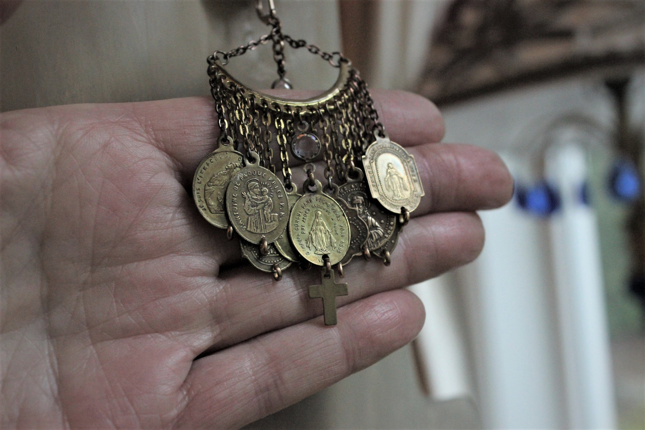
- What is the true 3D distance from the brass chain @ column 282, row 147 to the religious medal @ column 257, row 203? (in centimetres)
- 1.9 cm.
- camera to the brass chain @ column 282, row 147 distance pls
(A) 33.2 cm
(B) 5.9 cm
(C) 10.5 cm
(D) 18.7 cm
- (D)
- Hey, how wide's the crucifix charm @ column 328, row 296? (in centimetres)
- 0.9 cm.
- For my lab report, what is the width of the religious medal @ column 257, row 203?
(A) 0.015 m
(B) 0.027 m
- (A)
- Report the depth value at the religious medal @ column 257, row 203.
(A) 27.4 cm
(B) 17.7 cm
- (B)
